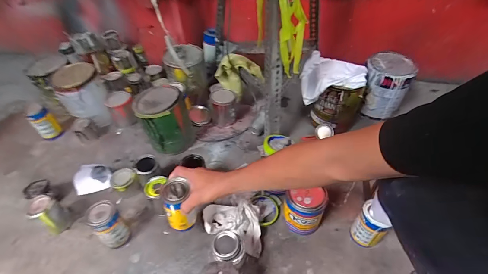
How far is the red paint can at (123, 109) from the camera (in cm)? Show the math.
Opposite edges: (116, 91), (124, 127)
True size ≈ 14.9 cm
Apparent size = √((124 − 116)² + (127 − 91)²) = 37 px
Focal length ≈ 260 px
Distance from the camera = focal length × true size / apparent size = 260 × 14.9 / 37 = 104.7 cm
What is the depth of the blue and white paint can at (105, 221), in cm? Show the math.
Opposite edges: (94, 203), (121, 246)
True size ≈ 13.3 cm
Apparent size = √((121 − 94)² + (246 − 203)²) = 51 px
Distance from the camera = focal length × true size / apparent size = 260 × 13.3 / 51 = 67.8 cm
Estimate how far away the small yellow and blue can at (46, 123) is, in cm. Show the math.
Opposite edges: (29, 104), (57, 137)
True size ≈ 16.8 cm
Apparent size = √((57 − 29)² + (137 − 104)²) = 43 px
Distance from the camera = focal length × true size / apparent size = 260 × 16.8 / 43 = 101.6 cm
